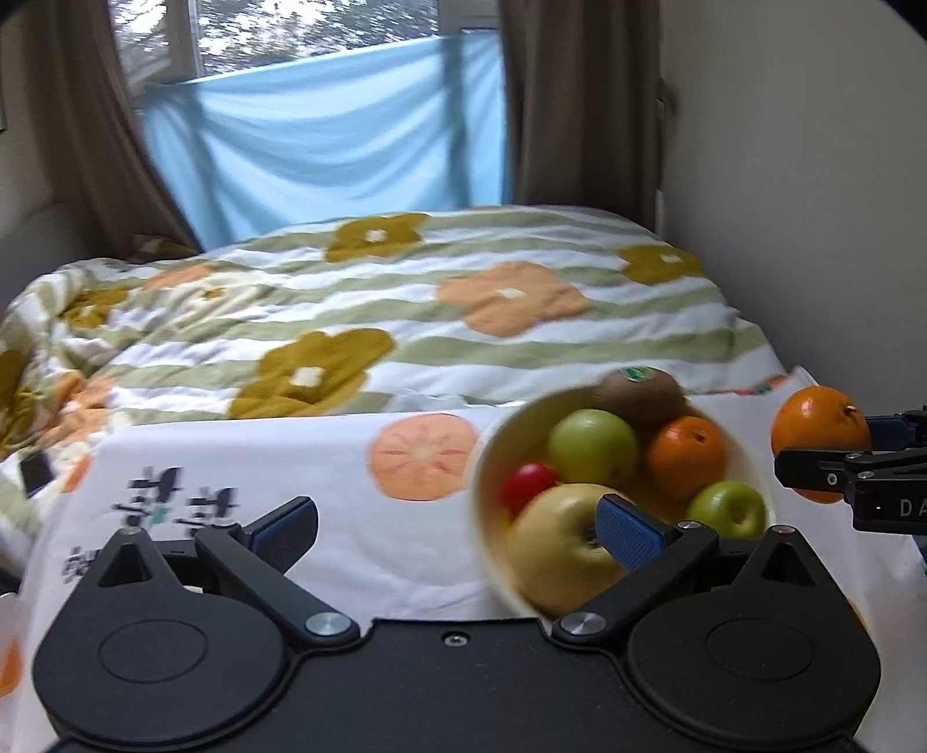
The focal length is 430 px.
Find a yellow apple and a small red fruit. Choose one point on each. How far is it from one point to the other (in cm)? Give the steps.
Yellow apple: pixel (557, 551), depth ≈ 18.3 cm
Small red fruit: pixel (528, 484), depth ≈ 25.2 cm
Offset in the image plane ≈ 1.8 cm
Depth offset = 25.2 − 18.3 = 6.9 cm
Distance = √(offset in the image plane² + depth offset²) = √(1.8² + 6.9²) = 7.1 cm
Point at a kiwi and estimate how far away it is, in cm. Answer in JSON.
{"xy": [641, 394], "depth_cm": 25.8}
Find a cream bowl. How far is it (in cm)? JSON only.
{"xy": [481, 464], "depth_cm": 25.8}
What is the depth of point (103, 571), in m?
0.065
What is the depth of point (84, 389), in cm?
71.8
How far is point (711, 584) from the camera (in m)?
0.085
